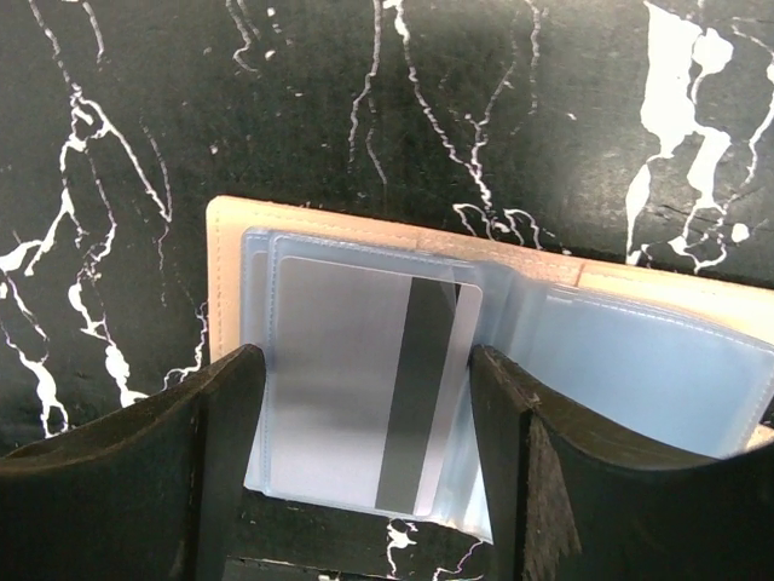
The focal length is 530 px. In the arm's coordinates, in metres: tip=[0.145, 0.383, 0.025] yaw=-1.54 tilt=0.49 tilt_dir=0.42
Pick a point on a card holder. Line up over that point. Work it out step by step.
Card holder: at (367, 317)
Where the gripper would land: (364, 356)
Offset right in the picture ≈ 0.000 m
Offset up in the picture ≈ 0.013 m
Picture right, in the arm's axes = (cos(yaw), sin(yaw)) = (cos(-1.54), sin(-1.54)) = (0.031, -1.000)
Picture up, in the arm's axes = (-sin(yaw), cos(yaw)) = (1.000, 0.031)
Move = offset right · picture right + offset up · picture up = 0.000 · (0.031, -1.000) + 0.013 · (1.000, 0.031) = (0.013, 0.000) m
Target = tip + move = (0.145, 0.383) + (0.013, 0.000) = (0.158, 0.383) m
Distance to move = √(0.013² + 0.000²) = 0.013 m
Lined up before moving (within 0.02 m)? 0.013 < 0.02, so yes
